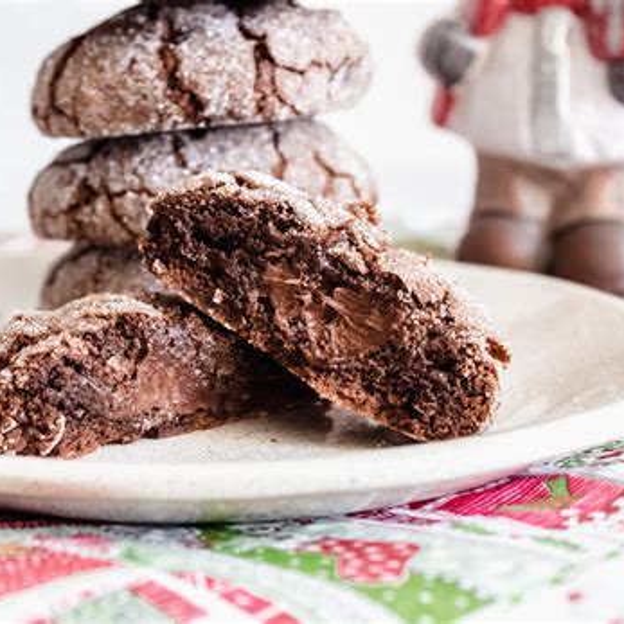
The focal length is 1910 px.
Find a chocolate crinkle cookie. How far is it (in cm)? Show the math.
Pixel: (329, 303)
Edges: (157, 198), (495, 403)
Size in the image = √((495 − 157)² + (403 − 198)²) = 395 px
Physical size ≈ 6.7 cm
Distance from the camera = focal length × physical size / size in the image = 1910 × 6.7 / 395 = 32.4 cm
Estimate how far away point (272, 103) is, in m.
0.371
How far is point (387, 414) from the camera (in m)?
0.324
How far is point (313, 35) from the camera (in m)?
0.379
